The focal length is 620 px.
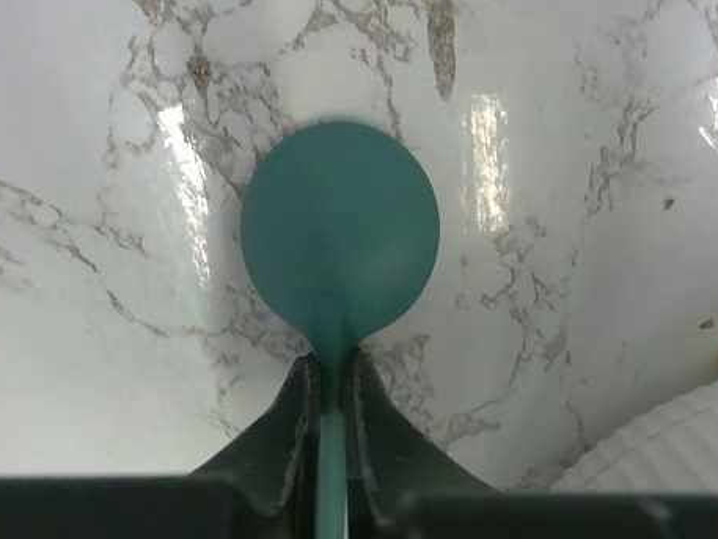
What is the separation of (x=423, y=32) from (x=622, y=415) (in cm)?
11.3

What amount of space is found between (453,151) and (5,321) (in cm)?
10.8

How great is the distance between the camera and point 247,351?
148mm

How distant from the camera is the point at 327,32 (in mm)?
121

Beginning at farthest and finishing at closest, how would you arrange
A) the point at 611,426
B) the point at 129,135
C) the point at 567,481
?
the point at 611,426
the point at 567,481
the point at 129,135

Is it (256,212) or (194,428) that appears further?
(194,428)

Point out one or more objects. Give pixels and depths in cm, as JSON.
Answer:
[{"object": "teal spoon", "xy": [340, 233], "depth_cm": 13.0}]

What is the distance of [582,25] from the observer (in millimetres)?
125

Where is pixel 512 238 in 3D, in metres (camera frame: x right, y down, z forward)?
(0.035, -0.007, 0.143)

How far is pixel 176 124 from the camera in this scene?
0.12 meters

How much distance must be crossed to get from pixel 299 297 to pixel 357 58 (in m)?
0.05

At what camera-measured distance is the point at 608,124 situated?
0.13 meters

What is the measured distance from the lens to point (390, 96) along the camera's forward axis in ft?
0.42

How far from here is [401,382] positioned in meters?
0.16

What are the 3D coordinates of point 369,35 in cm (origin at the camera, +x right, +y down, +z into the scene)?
(0.2, -4.6, 12.2)

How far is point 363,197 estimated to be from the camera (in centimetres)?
12.9

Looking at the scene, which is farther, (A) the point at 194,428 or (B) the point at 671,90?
(A) the point at 194,428

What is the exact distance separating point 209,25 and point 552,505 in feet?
0.36
